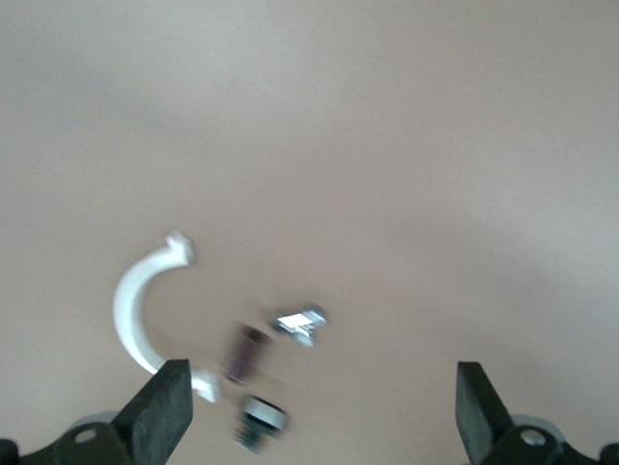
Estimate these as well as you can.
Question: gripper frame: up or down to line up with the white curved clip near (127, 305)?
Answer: Move the gripper down.

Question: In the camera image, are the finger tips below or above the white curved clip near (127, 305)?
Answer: In the camera image, the finger tips are below the white curved clip near (127, 305).

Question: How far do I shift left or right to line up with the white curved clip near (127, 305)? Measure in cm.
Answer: Approximately 25.7 cm left.

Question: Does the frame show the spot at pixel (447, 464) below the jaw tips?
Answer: Yes.

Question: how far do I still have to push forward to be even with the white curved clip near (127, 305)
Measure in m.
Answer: About 0.360 m along the axis.

